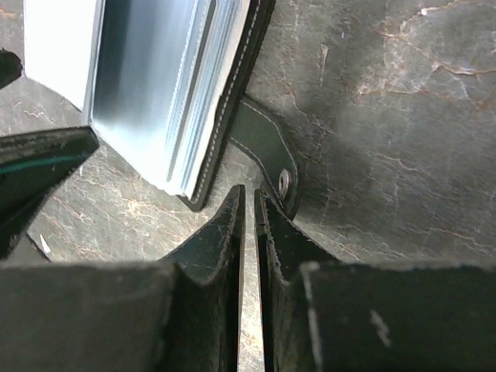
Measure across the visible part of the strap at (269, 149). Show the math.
True span ~ 4.1 cm
Edges: (238, 107), (299, 191)
Span in the image = sqrt((299 - 238)**2 + (191 - 107)**2) = 104 px
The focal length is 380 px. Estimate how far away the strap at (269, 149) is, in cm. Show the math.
Depth = focal length * true span / span in the image = 380 * 4.1 / 104 = 15.0 cm
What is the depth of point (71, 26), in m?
0.21
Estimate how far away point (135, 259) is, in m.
0.23
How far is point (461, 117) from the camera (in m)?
0.10
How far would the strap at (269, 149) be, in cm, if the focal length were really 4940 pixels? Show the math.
Depth = focal length * true span / span in the image = 4940 * 4.1 / 104 = 194.8 cm
